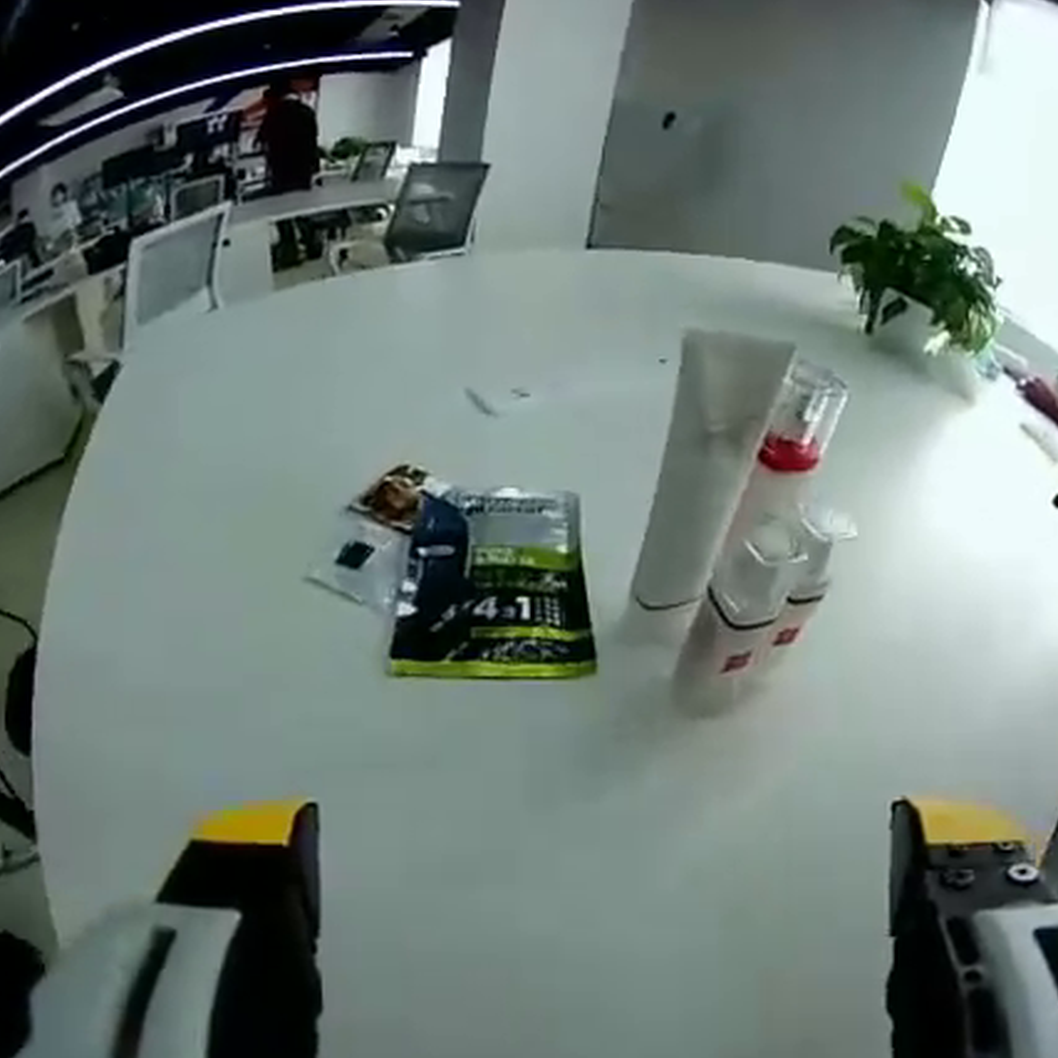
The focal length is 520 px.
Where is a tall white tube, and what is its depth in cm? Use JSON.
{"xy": [695, 464], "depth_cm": 22.0}
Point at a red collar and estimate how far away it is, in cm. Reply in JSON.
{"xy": [789, 449], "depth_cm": 24.5}
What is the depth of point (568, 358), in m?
0.56
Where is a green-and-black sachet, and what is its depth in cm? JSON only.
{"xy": [494, 585], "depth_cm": 31.8}
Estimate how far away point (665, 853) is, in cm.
22.6
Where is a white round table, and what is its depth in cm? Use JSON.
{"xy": [551, 796], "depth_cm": 23.8}
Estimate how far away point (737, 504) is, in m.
0.25
